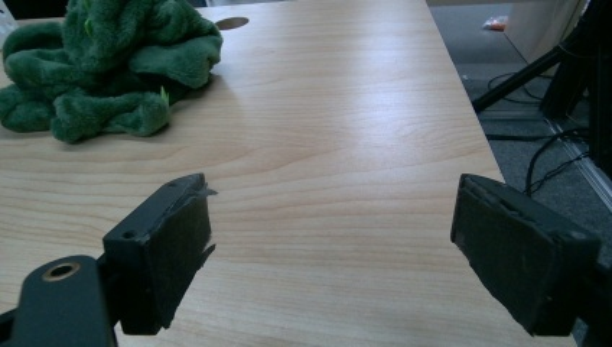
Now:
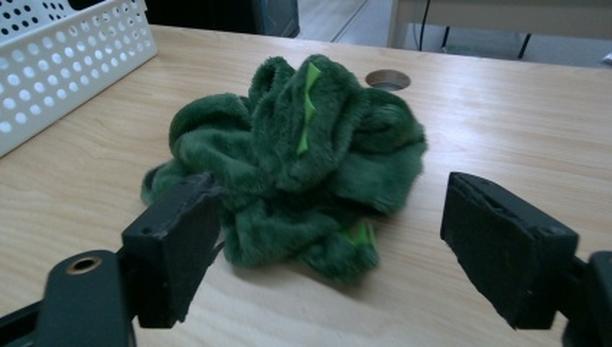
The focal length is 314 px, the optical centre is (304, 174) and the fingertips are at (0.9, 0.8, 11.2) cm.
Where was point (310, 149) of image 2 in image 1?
[93, 27]
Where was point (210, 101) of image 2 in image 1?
[33, 29]
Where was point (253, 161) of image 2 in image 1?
[68, 60]
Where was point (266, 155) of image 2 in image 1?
[73, 48]
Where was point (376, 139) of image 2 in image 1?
[166, 30]
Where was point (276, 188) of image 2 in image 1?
[83, 70]
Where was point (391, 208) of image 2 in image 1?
[186, 79]
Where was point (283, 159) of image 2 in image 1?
[86, 49]
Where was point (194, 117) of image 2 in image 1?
[20, 41]
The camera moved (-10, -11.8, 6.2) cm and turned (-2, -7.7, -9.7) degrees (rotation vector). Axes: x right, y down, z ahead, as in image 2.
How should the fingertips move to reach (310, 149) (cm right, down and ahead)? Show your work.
Same point in image 1: (93, 27)
Lens distortion: small
With the camera's turn undone = (93, 27) rotated by (2, 7.7, 9.7) degrees = (172, -4)
Shift in y = -4 - 149 = -153 px
Pixels from centre = -4 - 174 = -178 px
Depth = (focal length * move down - pixels from centre * move ahead) / shift = (314 * (-11.8) - (-178) * 6.2) / (-153) = (-3705.2 - (-1103.6)) / (-153) = -2601.6 / (-153) = 17.0 cm
Right of the camera = (x - centre x) * depth / focal length = (310 - 304) * 17.0 / 314 = 0.3 cm
Down from the camera = (y - centre y) * depth / focal length = (149 - 174) * 17.0 / 314 = -1.4 cm
Offset = (right, down, depth) - fingertips = (0.3, -1.4, 17.0) - (0.9, 0.8, 11.2) = (-0.6, -2.2, 5.8) cm
Is that point where the fingertips would close? no
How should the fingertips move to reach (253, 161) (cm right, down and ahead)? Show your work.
Same point in image 1: (68, 60)
Lens distortion: small
With the camera's turn undone = (68, 60) rotated by (2, 7.7, 9.7) degrees = (146, 25)
Shift in y = 25 - 161 = -136 px
Pixels from centre = 25 - 174 = -149 px
Depth = (focal length * move down - pixels from centre * move ahead) / shift = (314 * (-11.8) - (-149) * 6.2) / (-136) = (-3705.2 - (-923.8)) / (-136) = -2781.4 / (-136) = 20.5 cm
Right of the camera = (x - centre x) * depth / focal length = (253 - 304) * 20.5 / 314 = -3.3 cm
Down from the camera = (y - centre y) * depth / focal length = (161 - 174) * 20.5 / 314 = -0.8 cm
Offset = (right, down, depth) - fingertips = (-3.3, -0.8, 20.5) - (0.9, 0.8, 11.2) = (-4.2, -1.6, 9.3) cm
Is that point where the fingertips would close? no
